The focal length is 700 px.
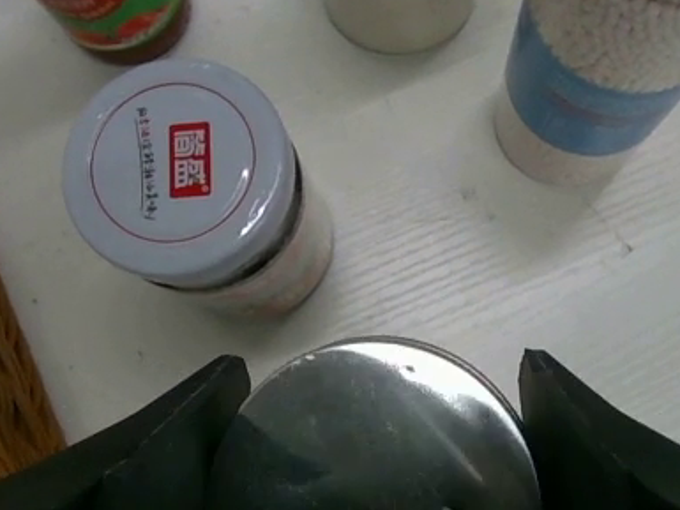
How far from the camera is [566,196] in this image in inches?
10.75

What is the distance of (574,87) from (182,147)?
4.41 inches

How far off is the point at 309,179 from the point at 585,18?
138 mm

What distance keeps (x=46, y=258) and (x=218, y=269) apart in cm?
13.3

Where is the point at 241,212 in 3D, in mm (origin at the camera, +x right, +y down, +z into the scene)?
(-26, -11, 187)

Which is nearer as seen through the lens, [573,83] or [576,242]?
[573,83]

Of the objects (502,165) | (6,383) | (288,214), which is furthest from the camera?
(502,165)

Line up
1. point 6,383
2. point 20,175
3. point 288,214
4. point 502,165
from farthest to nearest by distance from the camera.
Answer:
point 20,175 → point 502,165 → point 6,383 → point 288,214

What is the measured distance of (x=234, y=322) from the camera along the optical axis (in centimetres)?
27.6

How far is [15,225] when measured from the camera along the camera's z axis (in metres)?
0.29

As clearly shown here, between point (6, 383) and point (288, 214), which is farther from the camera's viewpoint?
point (6, 383)

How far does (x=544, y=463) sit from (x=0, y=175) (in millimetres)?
266

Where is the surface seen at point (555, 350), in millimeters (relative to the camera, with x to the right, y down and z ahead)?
(83, 37, 260)

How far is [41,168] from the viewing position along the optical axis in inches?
11.78

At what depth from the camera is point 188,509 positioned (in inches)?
4.01

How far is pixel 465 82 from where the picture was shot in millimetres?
288

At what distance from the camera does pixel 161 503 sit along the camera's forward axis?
9.2 cm

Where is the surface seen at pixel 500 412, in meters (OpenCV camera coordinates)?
(0.024, 0.024, 0.103)

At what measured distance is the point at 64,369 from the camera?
28.0 centimetres

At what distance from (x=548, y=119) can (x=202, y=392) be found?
0.510ft

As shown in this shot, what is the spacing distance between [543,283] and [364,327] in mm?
72

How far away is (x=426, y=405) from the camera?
10.4 centimetres

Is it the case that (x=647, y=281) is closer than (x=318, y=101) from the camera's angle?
Yes
